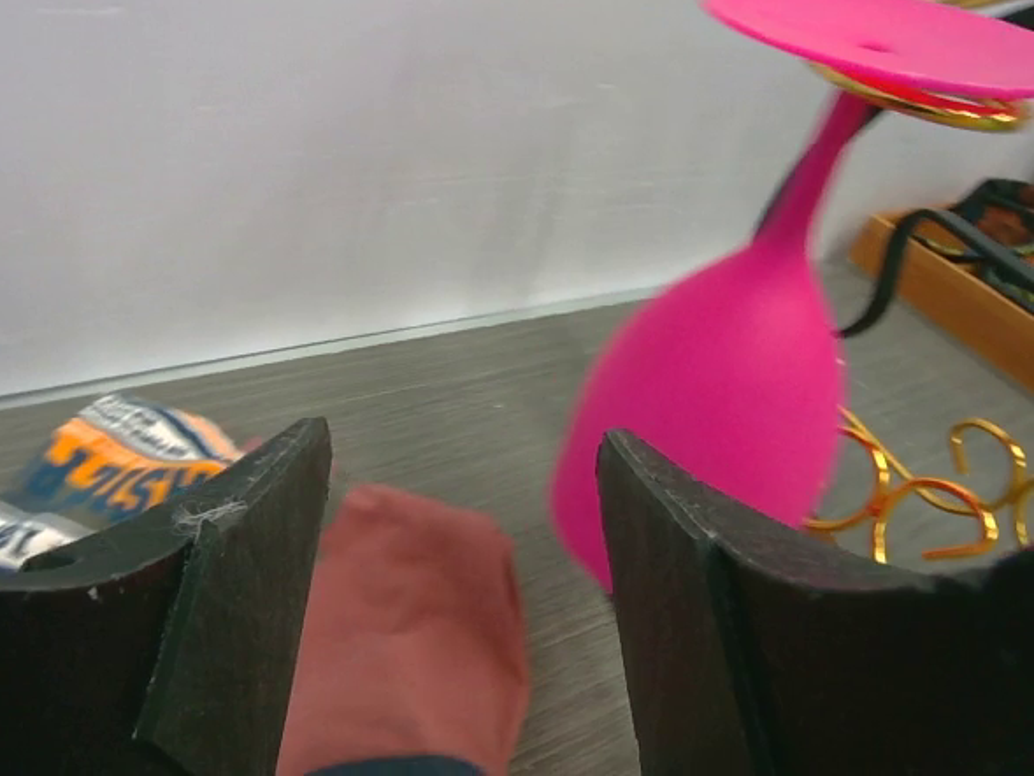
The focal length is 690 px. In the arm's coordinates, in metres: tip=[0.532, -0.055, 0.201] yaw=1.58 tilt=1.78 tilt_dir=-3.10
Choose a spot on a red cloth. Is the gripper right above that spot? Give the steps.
Red cloth: at (411, 662)
Spot straight below the gripper: (396, 729)
Offset right in the picture ≈ 0.004 m
Offset up in the picture ≈ 0.029 m
Picture right, in the arm's axes = (cos(yaw), sin(yaw)) = (cos(1.58), sin(1.58)) = (-0.009, 1.000)
Picture up, in the arm's axes = (-sin(yaw), cos(yaw)) = (-1.000, -0.009)
Move = offset right × picture right + offset up × picture up = 0.004 × (-0.009, 1.000) + 0.029 × (-1.000, -0.009) = (-0.029, 0.004) m
New position = tip + move = (0.532, -0.055) + (-0.029, 0.004) = (0.503, -0.051) m
Length of the move = √((-0.029)² + 0.004²) = 0.029 m
Lined up (within 0.02 m)? 0.029 ≥ 0.02, so no
